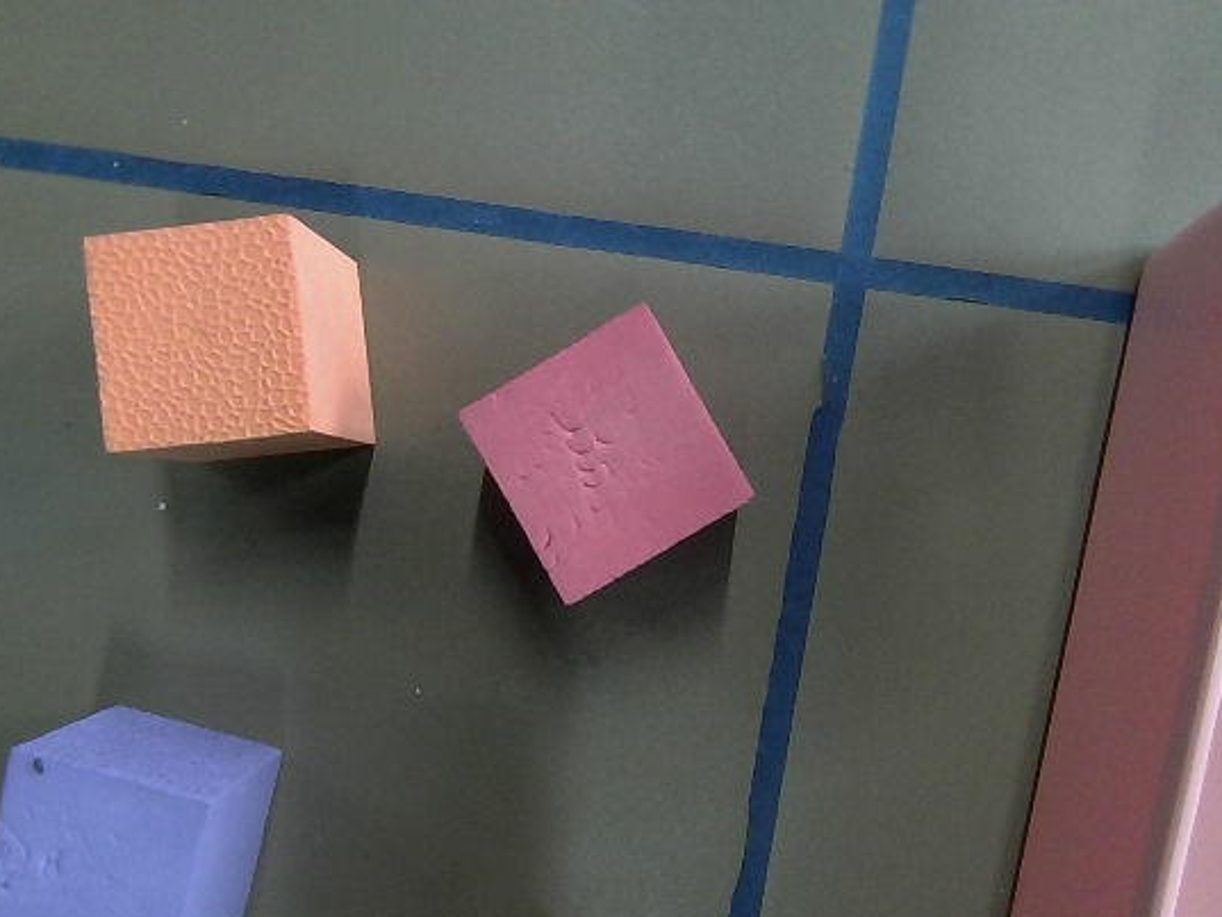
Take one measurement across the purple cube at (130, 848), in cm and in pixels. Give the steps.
True size ≈ 8.0 cm
Edge pixels: (1, 814), (252, 880)
Apparent size = √((252 − 1)² + (880 − 814)²) = 260 px
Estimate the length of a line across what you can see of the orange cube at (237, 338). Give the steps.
True size ≈ 7.9 cm
Edge pixels: (97, 354), (362, 324)
Apparent size = √((362 − 97)² + (354 − 324)²) = 267 px
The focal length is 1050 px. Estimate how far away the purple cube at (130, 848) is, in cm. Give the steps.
Distance = focal length × true size / apparent size = 1050 × 8.0 / 260 = 32.3 cm
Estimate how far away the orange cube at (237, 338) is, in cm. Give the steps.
Distance = focal length × true size / apparent size = 1050 × 7.9 / 267 = 31.1 cm
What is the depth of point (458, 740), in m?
0.35
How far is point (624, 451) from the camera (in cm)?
28.6
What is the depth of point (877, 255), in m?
0.34
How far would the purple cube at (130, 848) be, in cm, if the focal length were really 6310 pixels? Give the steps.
Distance = focal length × true size / apparent size = 6310 × 8.0 / 260 = 194.2 cm
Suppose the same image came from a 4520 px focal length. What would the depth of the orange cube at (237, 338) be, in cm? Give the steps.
Distance = focal length × true size / apparent size = 4520 × 7.9 / 267 = 133.7 cm
